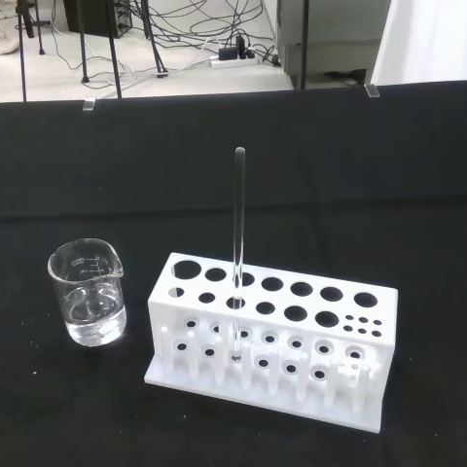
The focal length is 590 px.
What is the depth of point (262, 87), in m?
2.687
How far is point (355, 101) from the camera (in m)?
1.021
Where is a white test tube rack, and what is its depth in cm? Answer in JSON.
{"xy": [278, 336], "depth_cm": 54.6}
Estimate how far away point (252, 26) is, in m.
3.192
